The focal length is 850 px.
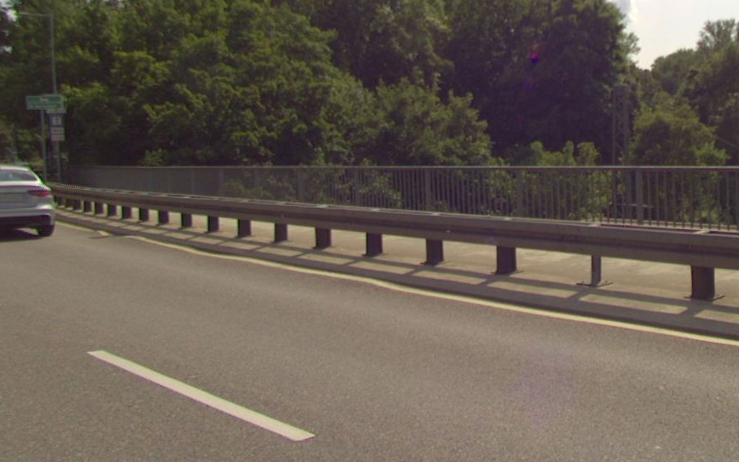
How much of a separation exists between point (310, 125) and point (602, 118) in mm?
29248

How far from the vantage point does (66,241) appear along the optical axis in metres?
17.9

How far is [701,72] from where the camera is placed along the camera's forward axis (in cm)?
7321

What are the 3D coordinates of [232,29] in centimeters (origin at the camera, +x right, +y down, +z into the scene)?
(-712, -1037, 4570)

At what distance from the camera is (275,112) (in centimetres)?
4298

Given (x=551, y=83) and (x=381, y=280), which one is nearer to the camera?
(x=381, y=280)

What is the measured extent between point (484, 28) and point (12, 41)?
114 feet

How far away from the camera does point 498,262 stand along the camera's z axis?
35.0 feet

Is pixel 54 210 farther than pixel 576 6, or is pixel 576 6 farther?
pixel 576 6

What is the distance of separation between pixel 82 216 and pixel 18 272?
11.8 metres

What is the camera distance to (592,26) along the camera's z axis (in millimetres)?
64634

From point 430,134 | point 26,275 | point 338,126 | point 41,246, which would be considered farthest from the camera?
point 430,134

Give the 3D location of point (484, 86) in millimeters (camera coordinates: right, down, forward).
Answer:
(9611, -11763, 70191)

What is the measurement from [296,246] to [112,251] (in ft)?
12.8

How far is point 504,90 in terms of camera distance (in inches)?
2565

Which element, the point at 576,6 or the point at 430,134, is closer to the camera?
the point at 430,134

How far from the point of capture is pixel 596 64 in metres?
63.1

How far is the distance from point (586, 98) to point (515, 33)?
12.6 metres

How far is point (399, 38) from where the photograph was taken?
5939 cm

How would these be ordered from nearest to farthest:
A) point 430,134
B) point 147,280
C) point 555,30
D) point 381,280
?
point 381,280
point 147,280
point 430,134
point 555,30

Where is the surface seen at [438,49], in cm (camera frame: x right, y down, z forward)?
(584, -1492, 7110)

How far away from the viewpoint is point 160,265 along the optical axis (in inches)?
527

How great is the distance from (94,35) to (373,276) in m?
38.4
